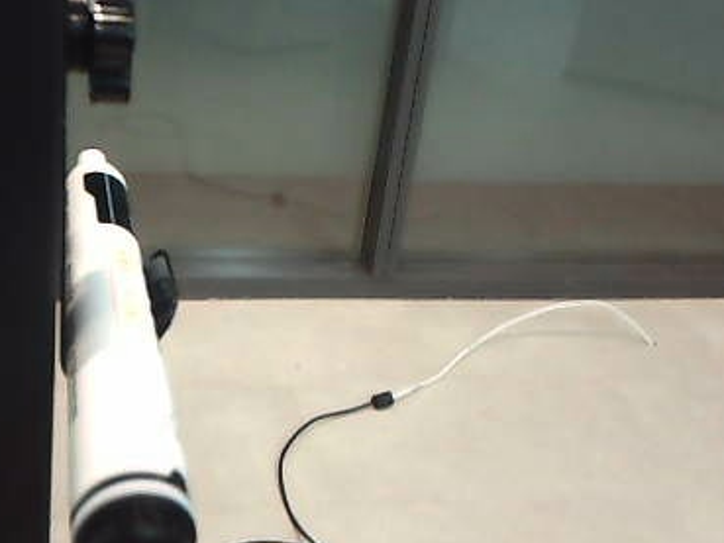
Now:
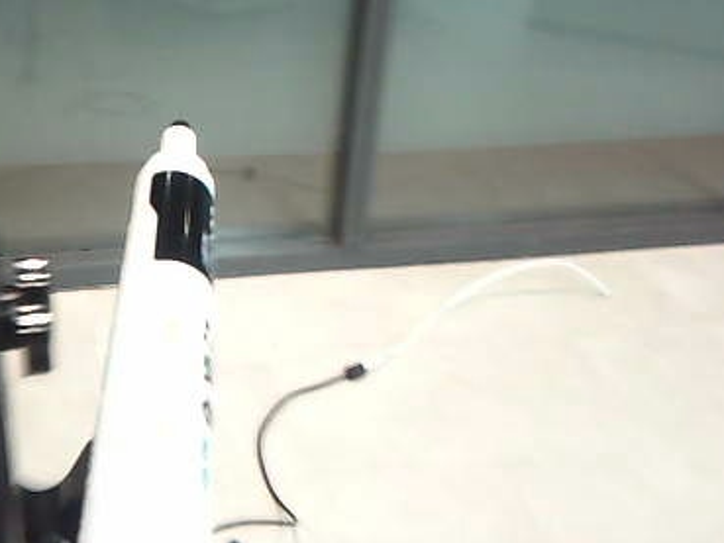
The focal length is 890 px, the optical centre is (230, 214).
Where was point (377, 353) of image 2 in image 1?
[407, 384]
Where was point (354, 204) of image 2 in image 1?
[386, 233]
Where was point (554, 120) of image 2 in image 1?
[597, 158]
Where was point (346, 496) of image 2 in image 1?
[366, 530]
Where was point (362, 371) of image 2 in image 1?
[390, 400]
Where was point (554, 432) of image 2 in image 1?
[587, 478]
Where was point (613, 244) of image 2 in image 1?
[652, 292]
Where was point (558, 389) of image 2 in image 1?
[592, 435]
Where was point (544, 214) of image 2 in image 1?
[582, 256]
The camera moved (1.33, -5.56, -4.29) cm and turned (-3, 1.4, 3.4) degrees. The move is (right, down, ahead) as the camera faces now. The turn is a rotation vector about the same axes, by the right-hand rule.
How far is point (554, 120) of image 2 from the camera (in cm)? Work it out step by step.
In image 1: (597, 158)
Lens distortion: small
Corrected for the turn = (597, 158) rotated by (3, -1.4, -3.4) degrees = (568, 91)
Shift in y = 91 - 120 = -29 px
Pixels from centre = 91 - 214 = -123 px
Depth = (focal length · move down - pixels from centre · move ahead) / shift = (890 · (-5.56) - (-123) · (-4.29)) / (-29) = (-4948.4 - 527.67) / (-29) = -5476.07 / (-29) = 188.8 cm
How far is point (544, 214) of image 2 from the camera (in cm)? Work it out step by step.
In image 1: (582, 256)
Lens distortion: small
Corrected for the turn = (582, 256) rotated by (3, -1.4, -3.4) degrees = (557, 189)
Shift in y = 189 - 214 = -25 px
Pixels from centre = 189 - 214 = -25 px
Depth = (focal length · move down - pixels from centre · move ahead) / shift = (890 · (-5.56) - (-25) · (-4.29)) / (-25) = (-4948.4 - 107.25) / (-25) = -5055.65 / (-25) = 202.2 cm
